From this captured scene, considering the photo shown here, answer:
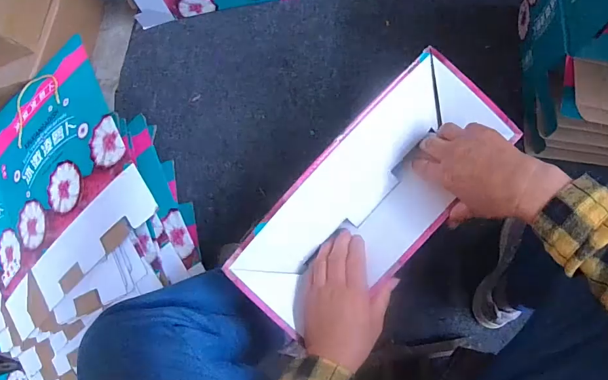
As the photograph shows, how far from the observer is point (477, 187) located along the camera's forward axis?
31.7 cm

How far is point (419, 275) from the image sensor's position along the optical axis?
712mm

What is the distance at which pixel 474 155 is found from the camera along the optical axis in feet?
1.08

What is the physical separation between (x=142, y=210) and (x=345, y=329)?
0.44 m

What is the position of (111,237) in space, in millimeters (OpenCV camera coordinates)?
(-342, 73, 652)

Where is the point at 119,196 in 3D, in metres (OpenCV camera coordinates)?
(-0.320, 0.003, 0.643)

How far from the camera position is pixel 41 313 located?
0.67 metres

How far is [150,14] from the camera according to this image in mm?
898

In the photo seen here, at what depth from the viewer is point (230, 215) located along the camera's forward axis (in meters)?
0.81

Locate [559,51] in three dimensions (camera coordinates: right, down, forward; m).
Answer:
(0.358, -0.216, 0.480)

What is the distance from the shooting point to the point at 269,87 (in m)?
0.84

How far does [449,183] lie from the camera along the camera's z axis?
0.34 m

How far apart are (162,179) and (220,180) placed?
12.2cm

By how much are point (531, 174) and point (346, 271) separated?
203 mm

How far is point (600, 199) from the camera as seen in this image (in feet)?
0.79
